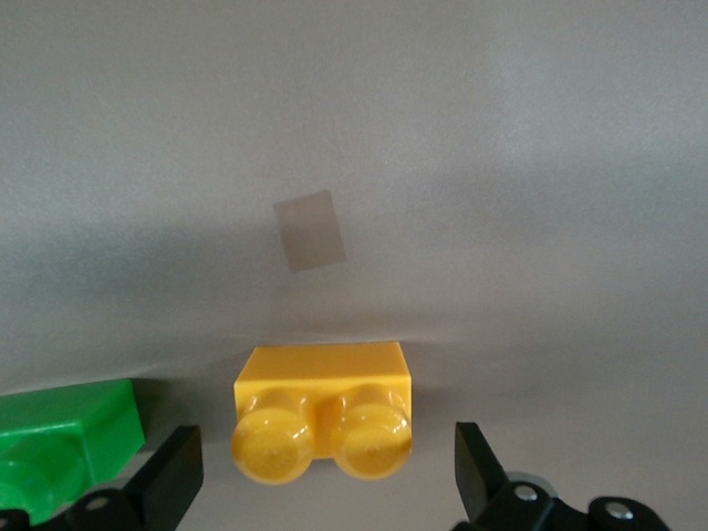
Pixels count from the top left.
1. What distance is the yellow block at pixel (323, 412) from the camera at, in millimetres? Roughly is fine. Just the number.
149
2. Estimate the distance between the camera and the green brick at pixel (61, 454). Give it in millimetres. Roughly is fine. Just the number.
141
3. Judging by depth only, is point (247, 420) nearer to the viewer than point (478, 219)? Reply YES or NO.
YES.
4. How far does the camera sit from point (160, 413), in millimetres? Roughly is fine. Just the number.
184
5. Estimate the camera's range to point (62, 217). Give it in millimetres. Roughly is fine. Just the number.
169
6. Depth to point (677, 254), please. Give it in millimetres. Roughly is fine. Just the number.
184
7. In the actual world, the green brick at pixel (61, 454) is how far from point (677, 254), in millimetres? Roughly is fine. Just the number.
250
